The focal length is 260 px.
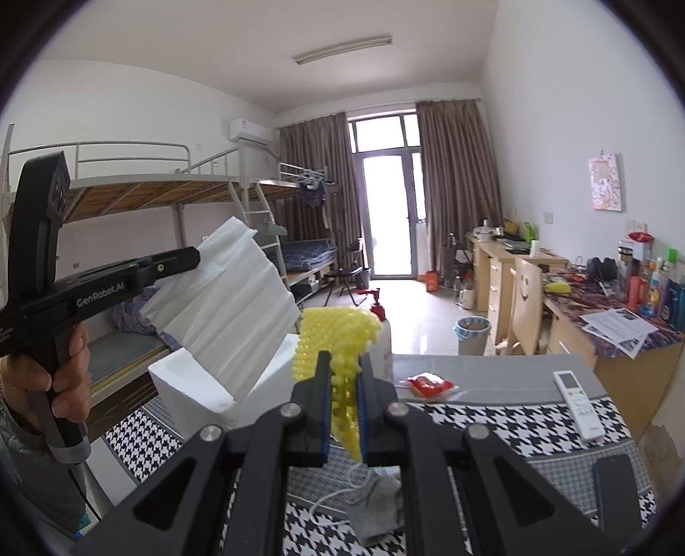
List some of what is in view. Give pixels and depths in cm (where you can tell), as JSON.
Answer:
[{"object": "white remote", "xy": [578, 404]}, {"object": "pump bottle", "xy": [385, 333]}, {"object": "yellow foam net", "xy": [334, 338]}, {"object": "houndstooth cloth", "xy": [492, 428]}, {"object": "white styrofoam box", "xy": [201, 385], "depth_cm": 23.8}, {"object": "red packet", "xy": [428, 383], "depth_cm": 41.0}]

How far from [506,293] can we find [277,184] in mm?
2153

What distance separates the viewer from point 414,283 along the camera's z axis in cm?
357.6

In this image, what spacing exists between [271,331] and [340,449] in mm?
234

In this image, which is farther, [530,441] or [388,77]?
[388,77]

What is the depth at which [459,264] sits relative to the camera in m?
2.833

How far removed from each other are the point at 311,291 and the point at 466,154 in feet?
9.154

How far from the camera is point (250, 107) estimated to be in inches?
119.02

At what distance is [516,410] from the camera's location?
32.6 cm

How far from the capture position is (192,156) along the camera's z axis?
226.5 cm

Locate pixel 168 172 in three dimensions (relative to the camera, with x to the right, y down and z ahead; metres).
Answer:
(-1.754, -1.208, 2.019)

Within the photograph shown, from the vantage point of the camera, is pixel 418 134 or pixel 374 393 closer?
pixel 374 393

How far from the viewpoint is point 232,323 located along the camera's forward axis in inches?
6.78

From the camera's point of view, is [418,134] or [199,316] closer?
[199,316]

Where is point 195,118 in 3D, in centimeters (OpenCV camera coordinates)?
(-169.7, -199.0, 217.0)

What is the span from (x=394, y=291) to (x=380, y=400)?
3.284 meters

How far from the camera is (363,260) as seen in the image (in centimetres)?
357.1

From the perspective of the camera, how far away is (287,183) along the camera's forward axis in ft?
8.207
